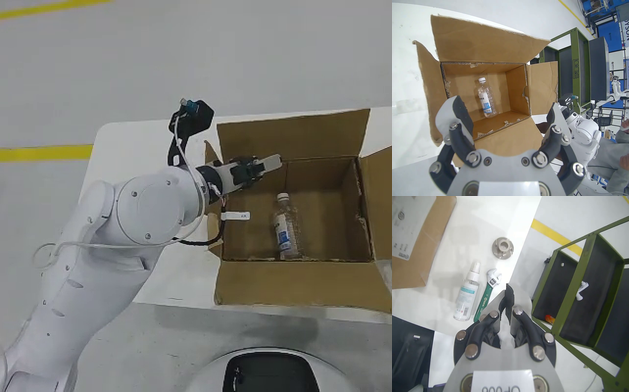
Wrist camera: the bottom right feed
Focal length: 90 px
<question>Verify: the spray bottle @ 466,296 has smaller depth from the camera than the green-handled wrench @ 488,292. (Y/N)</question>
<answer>Y</answer>
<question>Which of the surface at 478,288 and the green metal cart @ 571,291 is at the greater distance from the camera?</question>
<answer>the green metal cart @ 571,291</answer>
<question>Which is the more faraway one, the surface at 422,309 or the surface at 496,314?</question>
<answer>the surface at 422,309</answer>
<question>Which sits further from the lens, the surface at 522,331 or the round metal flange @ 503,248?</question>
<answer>the round metal flange @ 503,248</answer>
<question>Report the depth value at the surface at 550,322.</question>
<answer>around 30.8 inches</answer>
